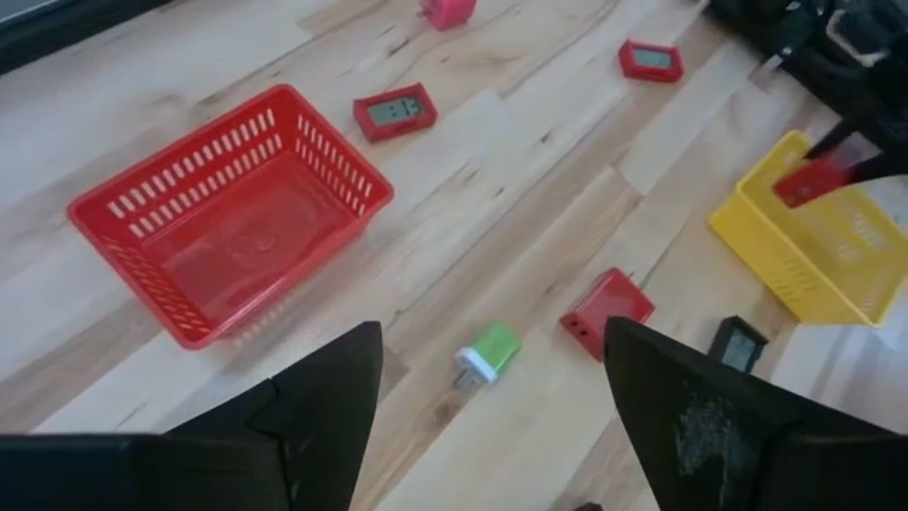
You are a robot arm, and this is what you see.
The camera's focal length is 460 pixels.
Question: How far are the fingers' ends from the red basket at (224, 217)?
Answer: I'd put it at 284mm.

